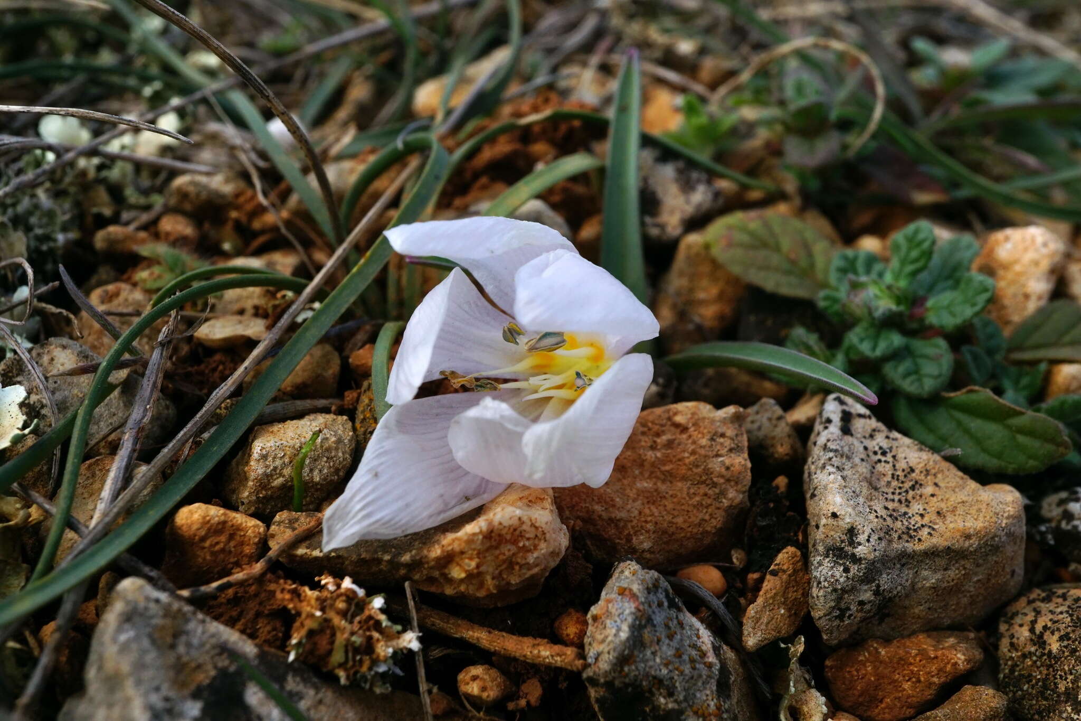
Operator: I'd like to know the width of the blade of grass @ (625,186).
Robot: 0.4 centimeters.
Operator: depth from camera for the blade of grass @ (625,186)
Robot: 14.9 centimeters.
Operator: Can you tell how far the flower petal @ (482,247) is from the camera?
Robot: 11.1 centimeters.
